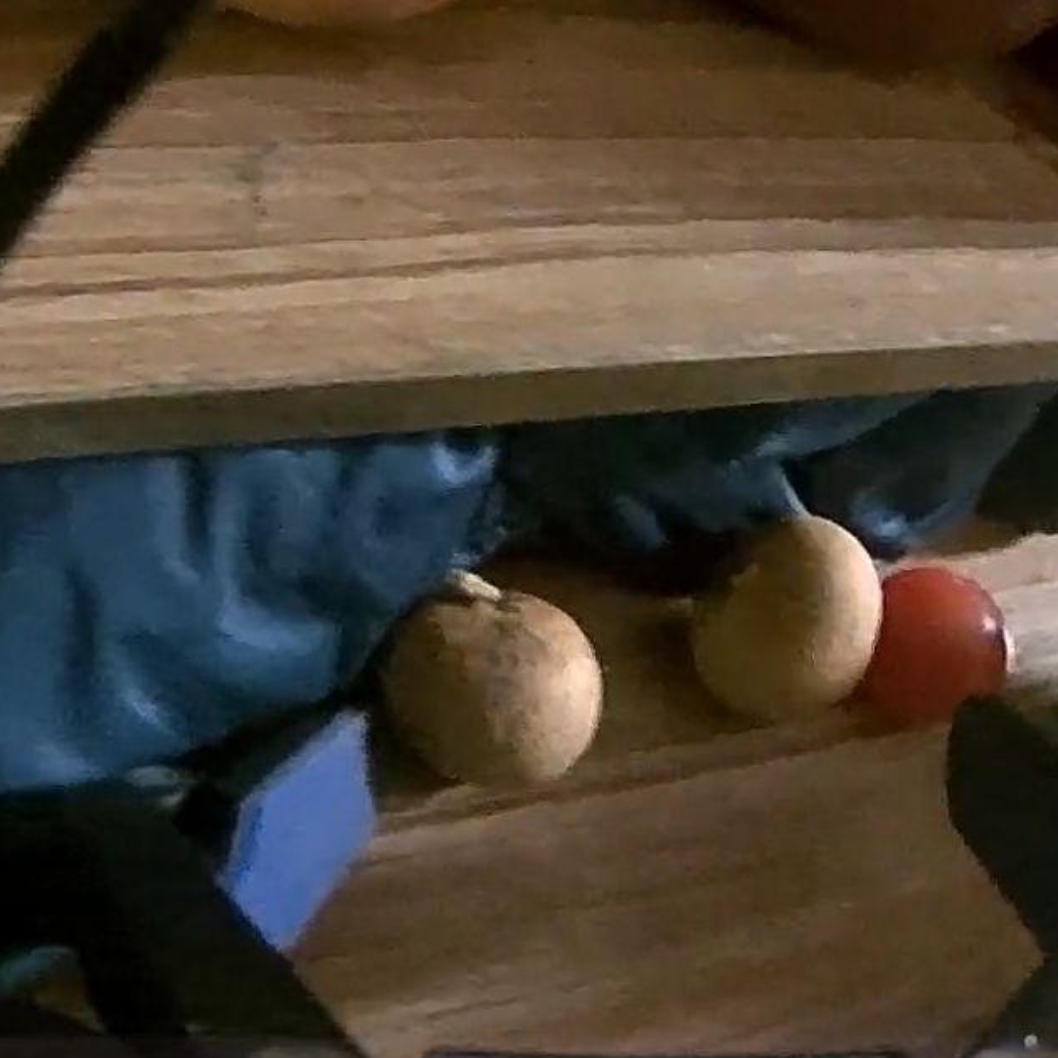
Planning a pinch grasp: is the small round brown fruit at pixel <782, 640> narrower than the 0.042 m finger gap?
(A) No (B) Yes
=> (B) Yes
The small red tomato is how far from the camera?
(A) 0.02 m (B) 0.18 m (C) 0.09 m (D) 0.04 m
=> (B) 0.18 m
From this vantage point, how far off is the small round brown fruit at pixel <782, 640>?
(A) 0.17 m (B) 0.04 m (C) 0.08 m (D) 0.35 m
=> (A) 0.17 m
